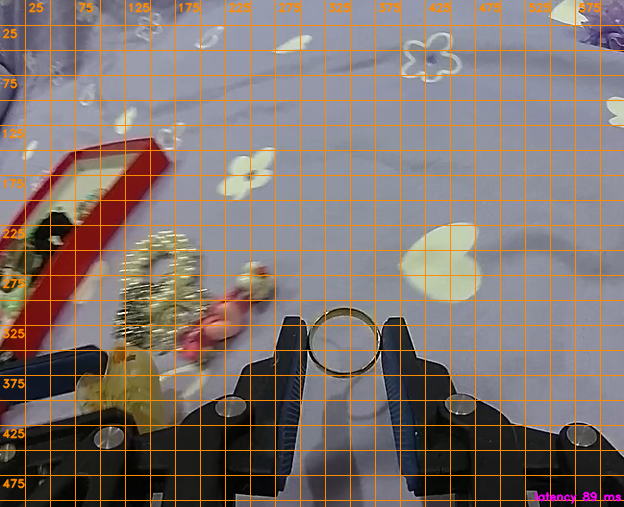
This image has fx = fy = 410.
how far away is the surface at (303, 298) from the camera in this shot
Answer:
18.8 cm
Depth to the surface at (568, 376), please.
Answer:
11.7 cm
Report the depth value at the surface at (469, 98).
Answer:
21.6 cm
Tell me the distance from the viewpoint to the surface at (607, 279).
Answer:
13.0 cm
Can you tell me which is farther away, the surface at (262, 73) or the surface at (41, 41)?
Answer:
the surface at (41, 41)
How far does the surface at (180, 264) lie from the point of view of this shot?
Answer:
22.2 cm
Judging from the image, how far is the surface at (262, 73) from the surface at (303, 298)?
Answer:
22.6 cm
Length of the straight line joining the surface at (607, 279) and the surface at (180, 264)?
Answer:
21.2 cm
